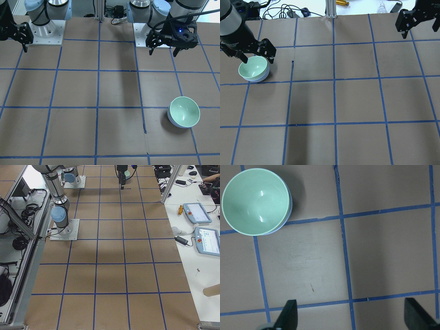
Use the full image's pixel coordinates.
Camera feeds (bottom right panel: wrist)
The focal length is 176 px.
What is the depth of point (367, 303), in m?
0.49
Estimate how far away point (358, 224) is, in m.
0.47
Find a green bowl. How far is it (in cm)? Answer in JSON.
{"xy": [254, 201], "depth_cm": 44.7}
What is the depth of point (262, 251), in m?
0.48
